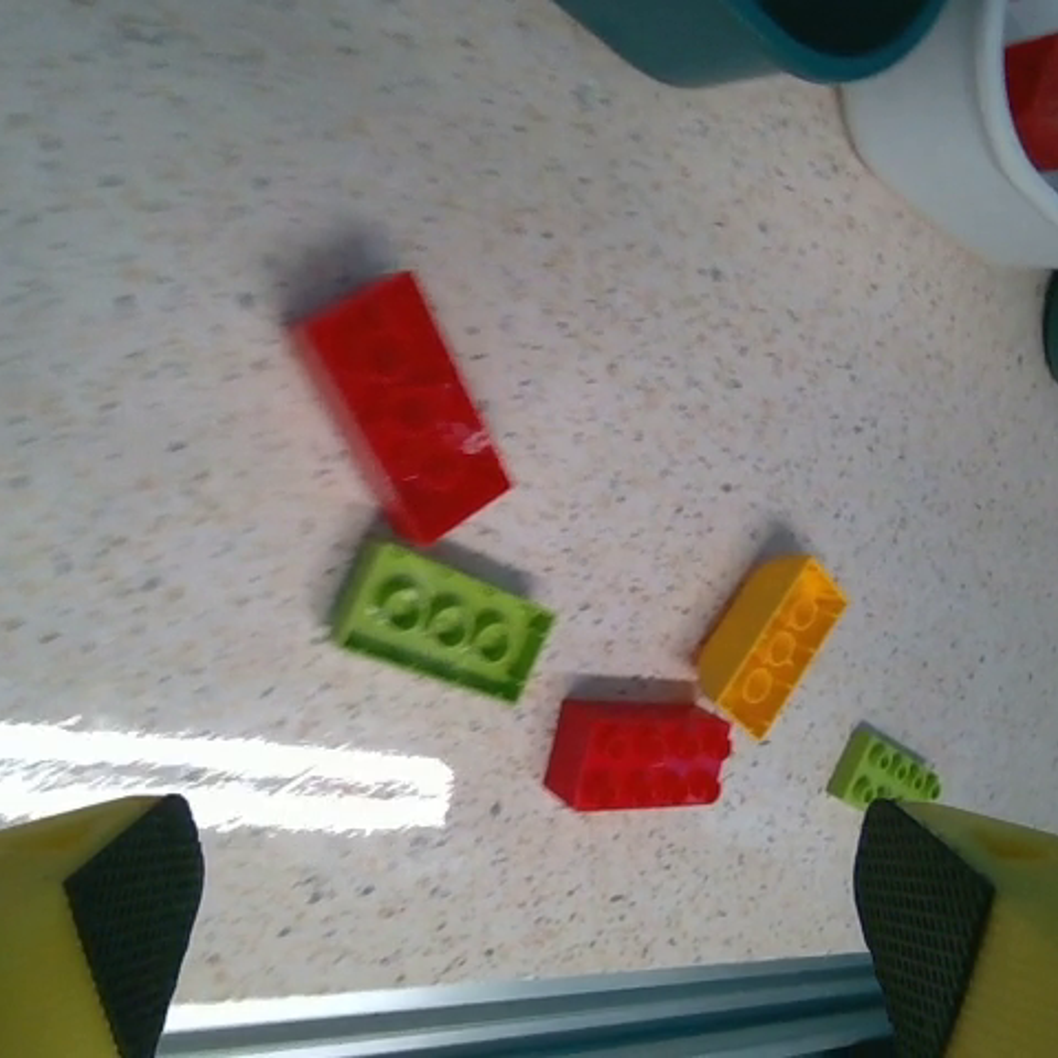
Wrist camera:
Input: In this image, is the green brick at (411, 611) narrower than 1.5 cm?
A. No
B. Yes
Output: A
